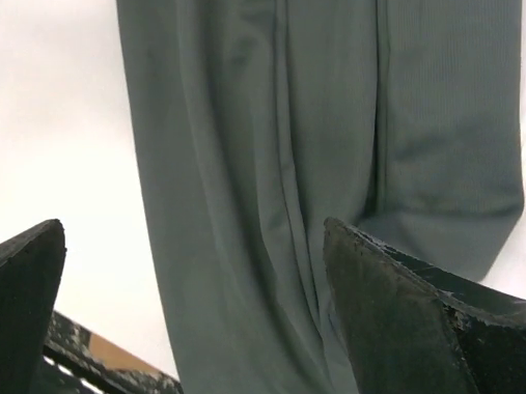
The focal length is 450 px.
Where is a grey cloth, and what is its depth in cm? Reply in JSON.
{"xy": [320, 13], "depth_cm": 24.0}
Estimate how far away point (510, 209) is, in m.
0.22
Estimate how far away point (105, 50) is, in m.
0.28
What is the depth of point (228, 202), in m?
0.26
